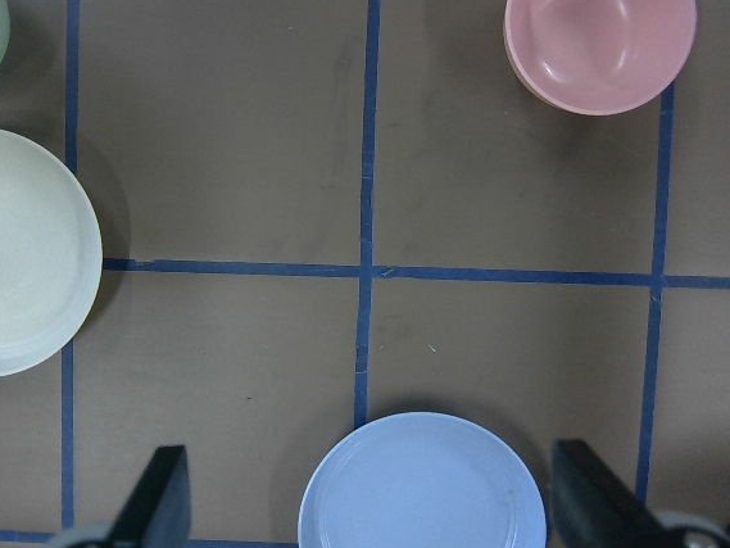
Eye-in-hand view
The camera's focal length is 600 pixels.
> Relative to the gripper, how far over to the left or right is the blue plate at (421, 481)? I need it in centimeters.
The horizontal offset in the image from the tool tip to the blue plate at (421, 481) is 7.0 centimeters right.
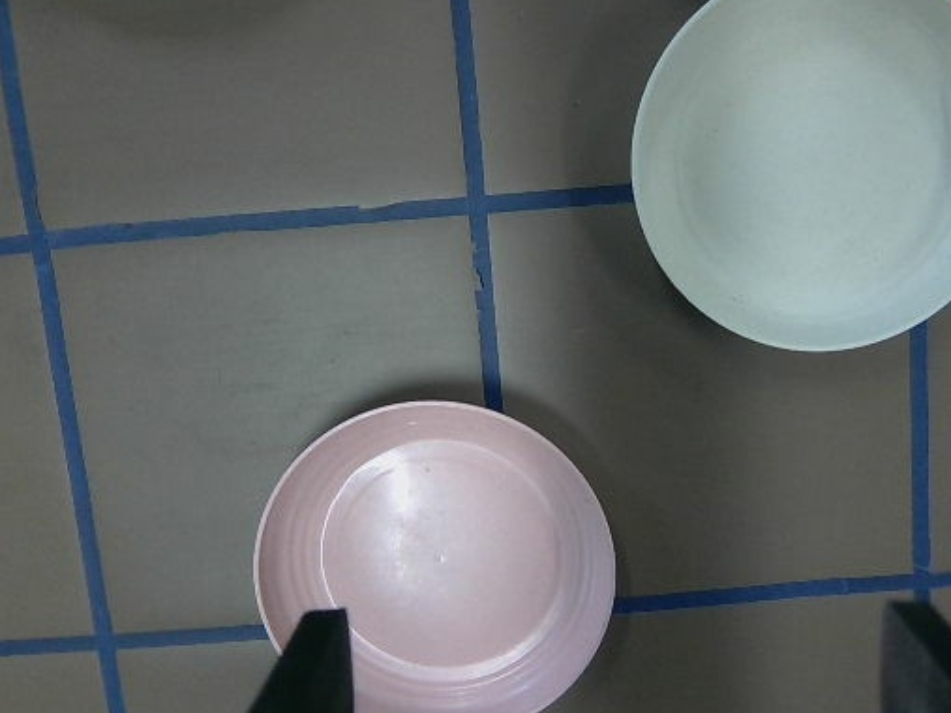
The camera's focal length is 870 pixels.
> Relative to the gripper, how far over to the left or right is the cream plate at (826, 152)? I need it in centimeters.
The horizontal offset in the image from the tool tip to the cream plate at (826, 152) is 13.8 centimeters right.
